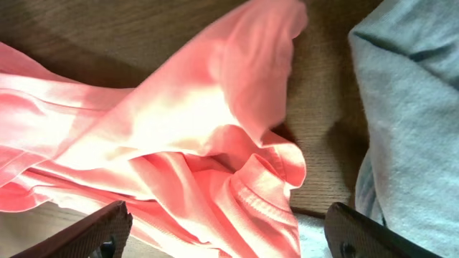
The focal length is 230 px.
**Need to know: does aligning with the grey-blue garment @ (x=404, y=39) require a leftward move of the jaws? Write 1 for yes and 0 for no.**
0

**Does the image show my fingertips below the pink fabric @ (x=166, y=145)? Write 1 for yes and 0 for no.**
1

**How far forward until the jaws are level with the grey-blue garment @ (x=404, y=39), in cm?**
1.7 cm

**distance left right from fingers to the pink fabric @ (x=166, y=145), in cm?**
Left: 4.1 cm

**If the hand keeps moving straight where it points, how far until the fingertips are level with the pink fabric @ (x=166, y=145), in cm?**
6.4 cm

